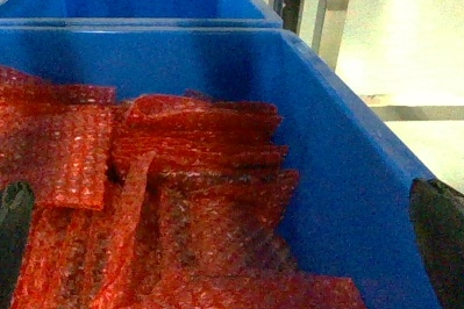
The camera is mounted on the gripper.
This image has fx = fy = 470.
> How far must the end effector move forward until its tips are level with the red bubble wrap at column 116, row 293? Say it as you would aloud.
Eighty-six millimetres
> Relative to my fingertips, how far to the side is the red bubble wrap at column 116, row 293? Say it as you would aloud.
Left forty-two millimetres
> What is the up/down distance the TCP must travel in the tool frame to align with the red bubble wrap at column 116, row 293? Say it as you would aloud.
Down one hundred forty-six millimetres
